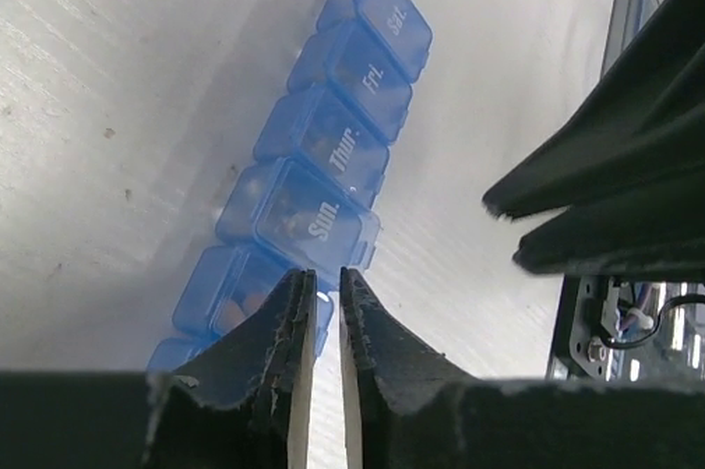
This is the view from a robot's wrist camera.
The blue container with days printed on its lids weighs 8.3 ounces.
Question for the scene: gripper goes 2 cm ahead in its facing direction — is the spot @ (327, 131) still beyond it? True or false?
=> True
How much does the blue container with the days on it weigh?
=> 8.3 ounces
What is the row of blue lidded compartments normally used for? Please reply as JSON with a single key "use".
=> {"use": "sorting and storing pills by day of the week"}
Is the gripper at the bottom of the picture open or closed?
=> It is nearly closed, with only a narrow gap between its fingertips.
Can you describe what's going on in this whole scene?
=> A translucent blue weekly pill organizer lies on a pale, slightly marked surface, with day names printed in white on its lids. Dark gripper fingers reach in from the bottom, and another pair of dark pointed fingers comes in from the right. Some metal hardware and wiring can be seen near the right edge.
